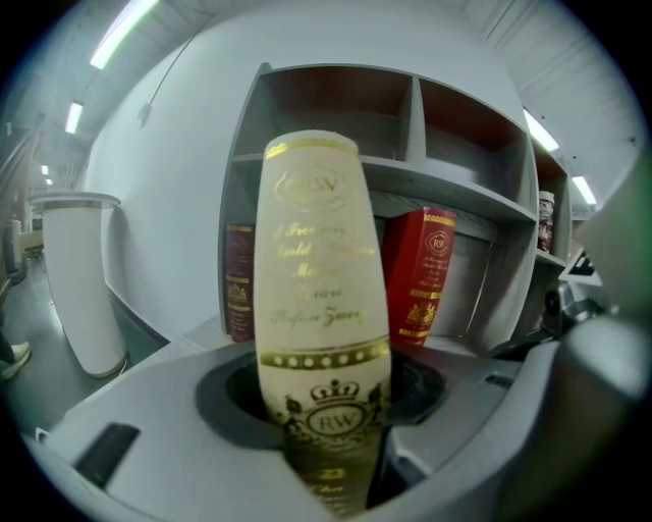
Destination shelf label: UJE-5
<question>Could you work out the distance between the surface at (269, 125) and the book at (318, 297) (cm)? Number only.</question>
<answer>40.7</answer>
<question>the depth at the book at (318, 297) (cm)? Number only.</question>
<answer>5.7</answer>
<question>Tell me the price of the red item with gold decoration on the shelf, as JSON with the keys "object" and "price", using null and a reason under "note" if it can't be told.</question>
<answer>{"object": "red item with gold decoration", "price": null, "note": "The price can't be told from the photo."}</answer>
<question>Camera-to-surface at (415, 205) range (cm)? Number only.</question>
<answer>28.8</answer>
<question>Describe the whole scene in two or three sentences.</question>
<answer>A cream-colored object with gold lettering and a crowned emblem stands upright in the foreground, close to the gripper. Behind it, a grey shelving unit against a white wall holds a red item and a dark red item, both with gold decoration. To the left is a white column-like stand, and bright ceiling lights run overhead.</answer>
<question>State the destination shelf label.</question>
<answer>UJE-5</answer>
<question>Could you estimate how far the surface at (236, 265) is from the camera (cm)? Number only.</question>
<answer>21.1</answer>
